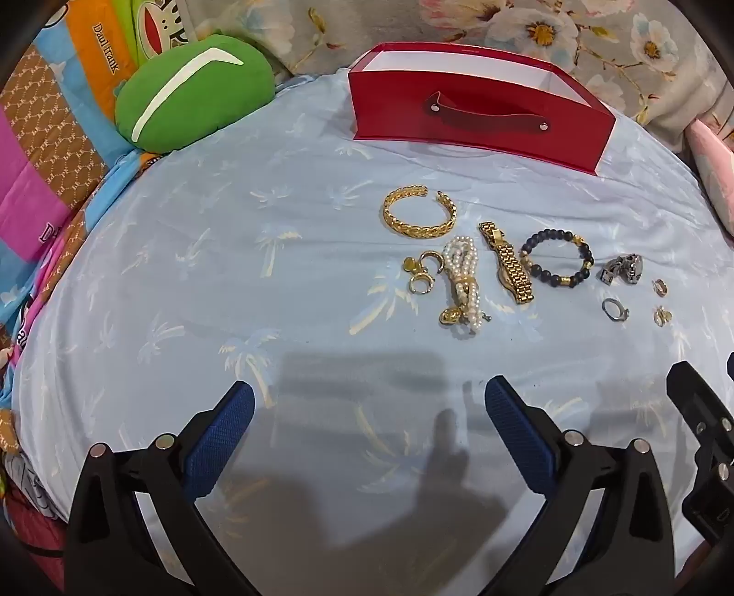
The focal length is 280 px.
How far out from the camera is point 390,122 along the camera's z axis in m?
0.287

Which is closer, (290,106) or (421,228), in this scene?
(421,228)

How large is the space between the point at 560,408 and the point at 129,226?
477 millimetres

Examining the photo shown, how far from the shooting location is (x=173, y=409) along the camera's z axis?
0.459 ft

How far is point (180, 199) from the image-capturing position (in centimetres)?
28.1

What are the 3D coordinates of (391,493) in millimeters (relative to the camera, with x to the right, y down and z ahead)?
(12, 94, 112)

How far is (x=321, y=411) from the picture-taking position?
0.455 ft

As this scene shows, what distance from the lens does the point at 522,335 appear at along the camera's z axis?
15.2 centimetres

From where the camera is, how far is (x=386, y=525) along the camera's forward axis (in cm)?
10.2

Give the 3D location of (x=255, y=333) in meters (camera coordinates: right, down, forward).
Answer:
(-0.070, 0.023, 0.168)

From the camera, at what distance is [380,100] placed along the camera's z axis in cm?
26.2

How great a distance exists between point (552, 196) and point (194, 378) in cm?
34.1

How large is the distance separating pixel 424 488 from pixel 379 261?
0.143m

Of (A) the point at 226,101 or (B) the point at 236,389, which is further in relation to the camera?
(A) the point at 226,101

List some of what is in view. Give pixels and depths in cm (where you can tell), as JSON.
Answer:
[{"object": "green cushion", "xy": [195, 92], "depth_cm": 35.9}, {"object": "striped cartoon blanket", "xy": [51, 138]}]

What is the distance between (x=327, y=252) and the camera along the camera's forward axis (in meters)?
0.199

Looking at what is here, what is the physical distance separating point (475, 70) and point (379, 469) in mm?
579

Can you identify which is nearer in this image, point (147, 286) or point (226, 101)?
point (147, 286)
